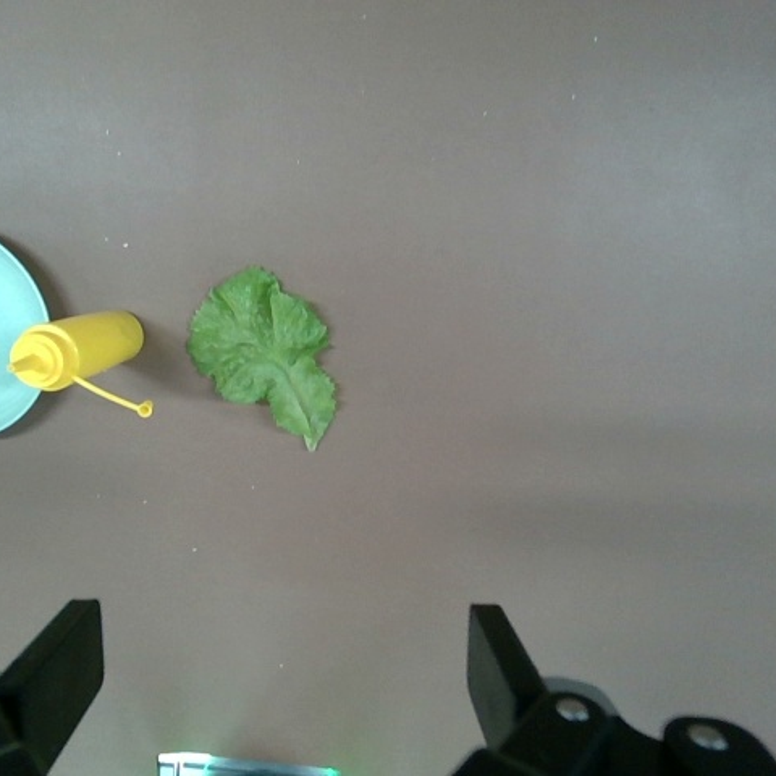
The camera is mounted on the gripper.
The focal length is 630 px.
Horizontally in the camera view, the space between the green lettuce leaf and the yellow squeeze bottle at (76,346) lies on which side of the green lettuce leaf, right or left?
Left
Should a rope on the green lettuce leaf be pulled rightwards to centre it in the frame?
Yes
